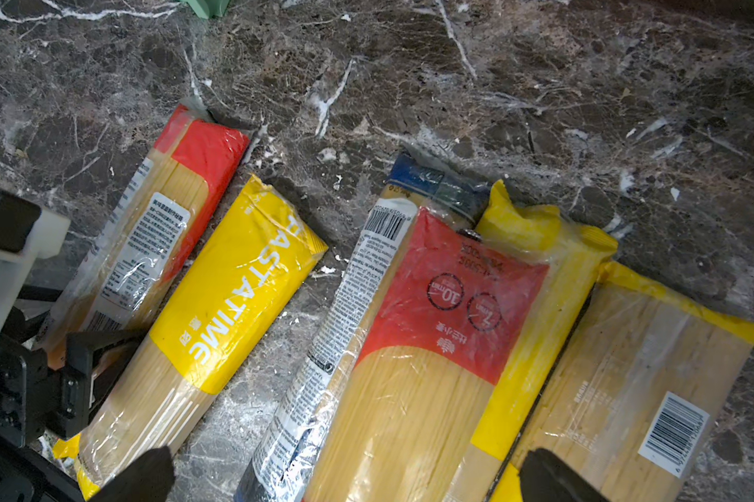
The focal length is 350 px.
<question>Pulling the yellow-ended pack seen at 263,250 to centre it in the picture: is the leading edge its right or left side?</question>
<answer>Right.</answer>
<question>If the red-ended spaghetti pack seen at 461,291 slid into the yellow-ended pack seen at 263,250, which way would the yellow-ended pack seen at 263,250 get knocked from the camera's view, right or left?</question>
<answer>Left.</answer>
